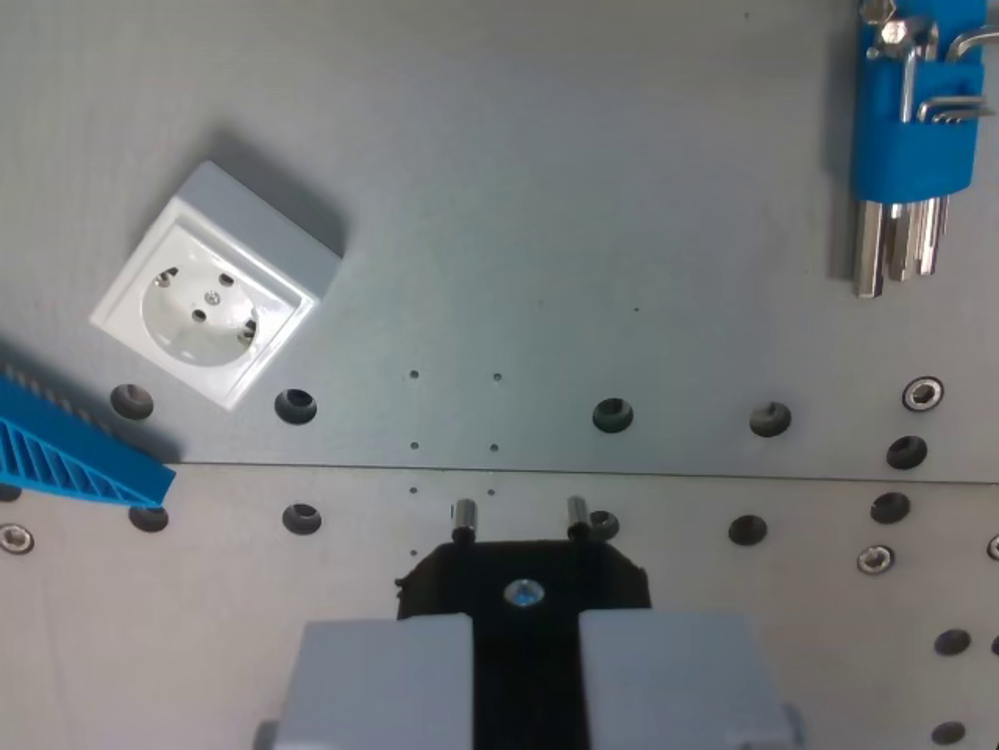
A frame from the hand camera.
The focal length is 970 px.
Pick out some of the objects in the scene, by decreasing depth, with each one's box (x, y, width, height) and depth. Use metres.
blue plastic part: [0, 377, 175, 131], 0.389 m
white power socket: [91, 162, 249, 247], 0.355 m
blue plastic part: [854, 0, 133, 203], 0.349 m
blue hex key set: [852, 0, 147, 298], 0.341 m

